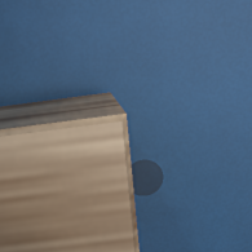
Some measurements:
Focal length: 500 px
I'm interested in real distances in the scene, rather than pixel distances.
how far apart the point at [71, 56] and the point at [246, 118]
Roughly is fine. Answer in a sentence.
A string stretched from the point at [71, 56] to the point at [246, 118] would measure 5 cm.
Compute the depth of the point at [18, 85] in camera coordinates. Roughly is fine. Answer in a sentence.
From the look of it, the point at [18, 85] is 12 cm from the camera.
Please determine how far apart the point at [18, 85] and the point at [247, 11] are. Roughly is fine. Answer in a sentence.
The actual distance between the point at [18, 85] and the point at [247, 11] is close to 6 cm.
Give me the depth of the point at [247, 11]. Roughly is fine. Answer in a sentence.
The z-distance from the camera to the point at [247, 11] is 12 cm.
